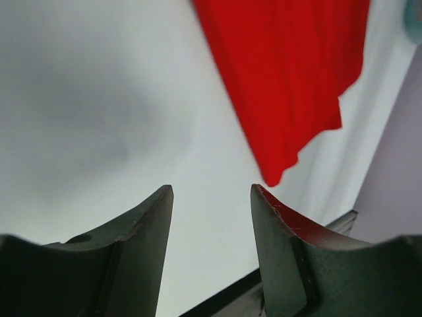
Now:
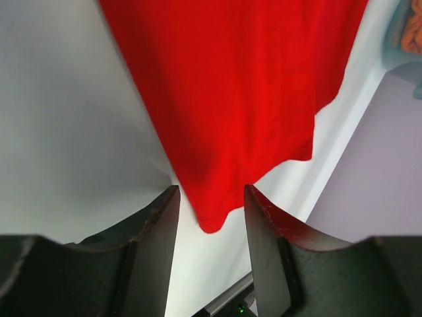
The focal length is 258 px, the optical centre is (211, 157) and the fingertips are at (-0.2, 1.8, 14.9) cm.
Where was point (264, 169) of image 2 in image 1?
[306, 138]
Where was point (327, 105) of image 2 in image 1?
[350, 86]
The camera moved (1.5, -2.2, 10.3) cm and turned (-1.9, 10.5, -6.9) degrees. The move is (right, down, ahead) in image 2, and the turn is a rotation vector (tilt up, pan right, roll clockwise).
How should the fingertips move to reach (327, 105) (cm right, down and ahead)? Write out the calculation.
Same point in image 1: (350, 86)
Lens distortion: too large to triangulate
Depth by eye ~ 30.8 cm
Right of the camera = (x - centre x) * depth / focal length = (327 - 211) * 30.8 / 258 = 13.8 cm
Down from the camera = (y - centre y) * depth / focal length = (105 - 157) * 30.8 / 258 = -6.2 cm
From the fingertips = (right, down, depth) - fingertips = (13.8, -6.2, 30.8) - (-0.2, 1.8, 14.9) = (14.0, -8.0, 15.9) cm
Between the fingers? no
